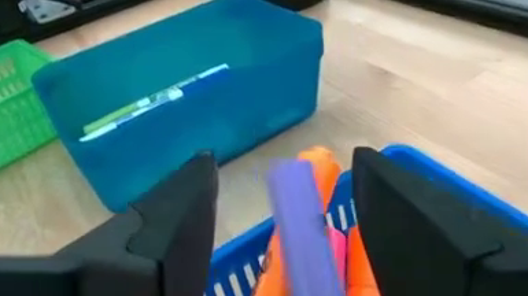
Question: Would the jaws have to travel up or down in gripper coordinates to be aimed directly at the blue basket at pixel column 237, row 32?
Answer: Down

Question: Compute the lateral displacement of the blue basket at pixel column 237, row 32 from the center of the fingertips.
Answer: 11 mm left

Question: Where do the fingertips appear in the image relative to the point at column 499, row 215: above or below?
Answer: Above

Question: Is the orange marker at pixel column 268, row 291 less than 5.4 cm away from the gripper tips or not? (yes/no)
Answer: No

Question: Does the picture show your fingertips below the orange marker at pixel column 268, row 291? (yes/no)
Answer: No

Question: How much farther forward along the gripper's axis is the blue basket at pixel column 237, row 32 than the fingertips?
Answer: 284 mm

